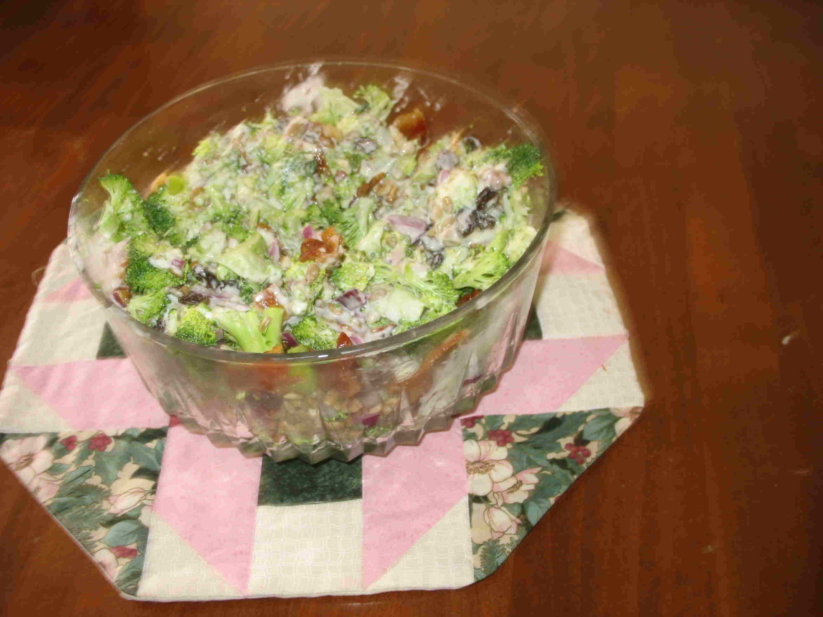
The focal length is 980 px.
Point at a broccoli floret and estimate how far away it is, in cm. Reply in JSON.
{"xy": [252, 328], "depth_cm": 42.0}
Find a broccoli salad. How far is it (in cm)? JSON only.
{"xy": [317, 227], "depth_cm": 48.6}
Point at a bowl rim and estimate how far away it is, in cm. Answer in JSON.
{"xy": [357, 349], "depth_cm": 37.4}
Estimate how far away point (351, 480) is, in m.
0.46
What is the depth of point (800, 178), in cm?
61.1
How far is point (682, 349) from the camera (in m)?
0.52
